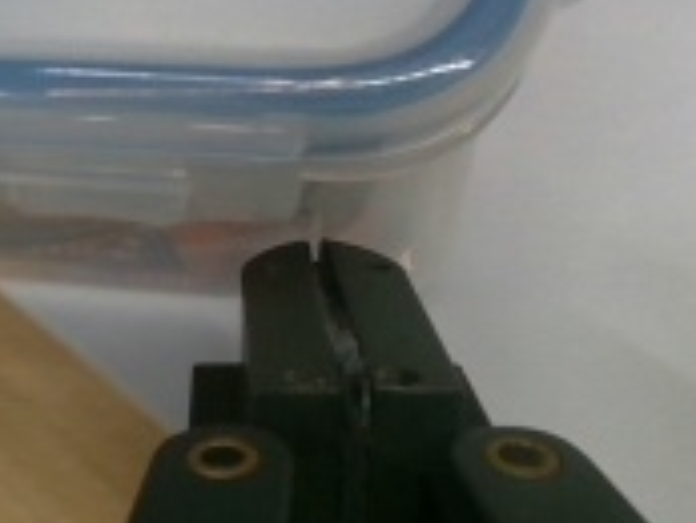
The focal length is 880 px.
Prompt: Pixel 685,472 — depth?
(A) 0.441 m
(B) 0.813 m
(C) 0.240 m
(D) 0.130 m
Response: (D) 0.130 m

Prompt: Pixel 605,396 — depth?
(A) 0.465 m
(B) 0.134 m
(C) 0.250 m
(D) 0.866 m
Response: (B) 0.134 m

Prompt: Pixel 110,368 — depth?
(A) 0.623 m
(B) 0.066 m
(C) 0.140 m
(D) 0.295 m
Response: (C) 0.140 m

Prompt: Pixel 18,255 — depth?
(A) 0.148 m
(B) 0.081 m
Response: (A) 0.148 m

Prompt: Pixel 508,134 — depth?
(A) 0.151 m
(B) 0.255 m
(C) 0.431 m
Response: (A) 0.151 m

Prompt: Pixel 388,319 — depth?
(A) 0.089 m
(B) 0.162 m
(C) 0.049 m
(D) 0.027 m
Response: (A) 0.089 m

